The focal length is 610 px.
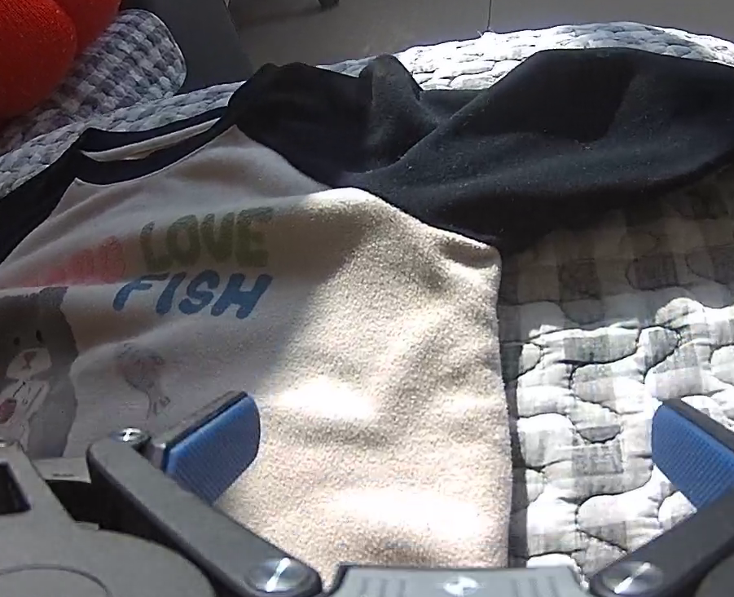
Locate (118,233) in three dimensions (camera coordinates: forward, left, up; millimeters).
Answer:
(302, 133, 32)

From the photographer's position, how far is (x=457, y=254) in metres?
0.222

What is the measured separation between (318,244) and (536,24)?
1.054m

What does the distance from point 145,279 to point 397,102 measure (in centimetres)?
15.2

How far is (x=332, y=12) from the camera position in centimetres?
135.4

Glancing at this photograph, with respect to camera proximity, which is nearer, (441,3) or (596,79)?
(596,79)

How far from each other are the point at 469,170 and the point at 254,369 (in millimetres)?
117

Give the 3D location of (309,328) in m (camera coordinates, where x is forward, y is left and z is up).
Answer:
(0.236, 0.022, -0.012)

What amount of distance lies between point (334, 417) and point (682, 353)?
0.123 metres

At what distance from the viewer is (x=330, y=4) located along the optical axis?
136.7 cm

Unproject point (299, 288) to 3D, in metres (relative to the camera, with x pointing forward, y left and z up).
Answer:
(0.250, 0.028, 0.004)

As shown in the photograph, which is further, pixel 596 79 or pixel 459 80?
pixel 459 80

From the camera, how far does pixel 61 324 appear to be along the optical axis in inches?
11.00

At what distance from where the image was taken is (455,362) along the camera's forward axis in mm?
203

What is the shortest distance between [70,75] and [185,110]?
0.300 meters

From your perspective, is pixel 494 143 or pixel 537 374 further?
pixel 494 143

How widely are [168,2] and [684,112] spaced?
2.410ft

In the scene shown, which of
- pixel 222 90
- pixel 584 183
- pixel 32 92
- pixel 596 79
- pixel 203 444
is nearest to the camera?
pixel 203 444

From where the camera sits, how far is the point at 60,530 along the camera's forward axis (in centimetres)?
6.0

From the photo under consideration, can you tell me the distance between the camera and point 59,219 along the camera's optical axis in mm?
352

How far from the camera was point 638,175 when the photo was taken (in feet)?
0.692

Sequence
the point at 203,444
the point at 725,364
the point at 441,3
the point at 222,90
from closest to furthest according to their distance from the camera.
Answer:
the point at 203,444
the point at 725,364
the point at 222,90
the point at 441,3

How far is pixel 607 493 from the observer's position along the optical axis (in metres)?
0.170
